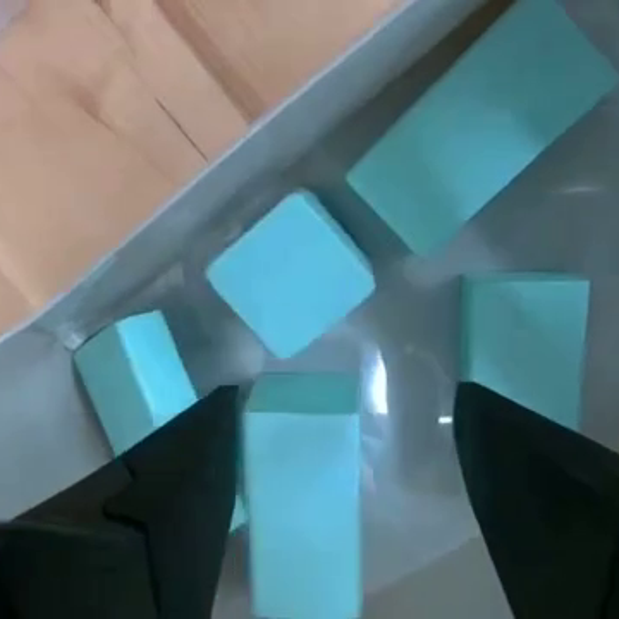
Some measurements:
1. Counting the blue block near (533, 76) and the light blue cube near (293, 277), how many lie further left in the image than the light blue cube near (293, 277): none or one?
none
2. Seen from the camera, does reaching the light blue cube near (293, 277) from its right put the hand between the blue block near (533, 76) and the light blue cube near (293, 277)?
yes
